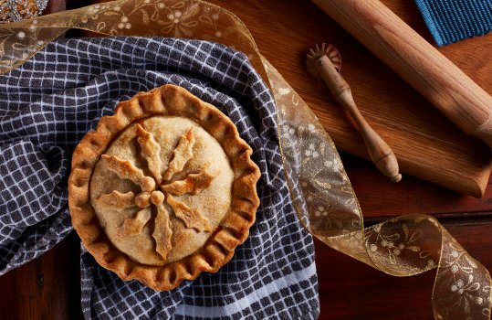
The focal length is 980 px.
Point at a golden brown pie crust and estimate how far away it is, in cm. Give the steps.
Pixel: (218, 235)
Edge pixels: (145, 282), (183, 89)
Size in pixels = √((183 - 145)² + (282 - 89)²) = 197 px
Actual size ≈ 21.0 cm
Depth = focal length · actual size / size in pixels = 980 · 21.0 / 197 = 104.5 cm
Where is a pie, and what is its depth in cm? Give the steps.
Pixel: (163, 188)
Edge pixels: (136, 278), (191, 93)
Size in pixels = √((191 - 136)² + (278 - 93)²) = 193 px
Actual size ≈ 20.4 cm
Depth = focal length · actual size / size in pixels = 980 · 20.4 / 193 = 103.6 cm
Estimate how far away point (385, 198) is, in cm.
117.0
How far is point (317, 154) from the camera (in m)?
1.112
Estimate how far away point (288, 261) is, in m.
1.117
